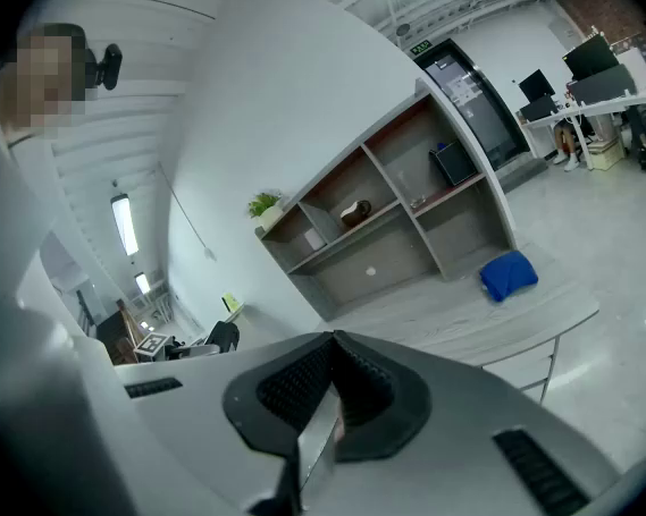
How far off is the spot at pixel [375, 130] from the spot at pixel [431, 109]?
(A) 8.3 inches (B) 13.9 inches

A

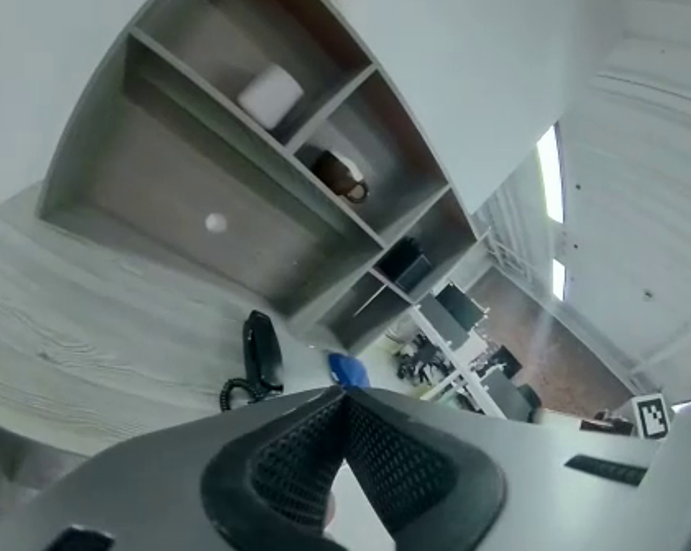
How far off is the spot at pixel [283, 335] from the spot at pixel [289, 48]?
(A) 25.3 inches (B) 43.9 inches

A

